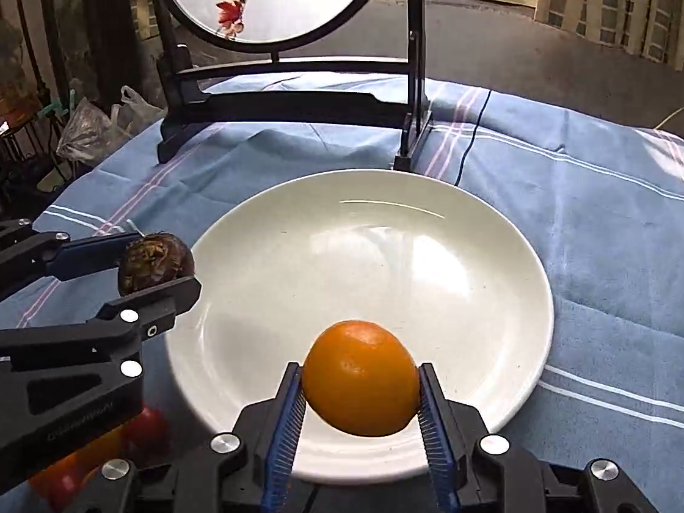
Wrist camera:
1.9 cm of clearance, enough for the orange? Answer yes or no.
no
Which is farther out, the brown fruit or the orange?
the brown fruit
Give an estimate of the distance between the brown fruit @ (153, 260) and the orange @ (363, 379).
~11.6 cm
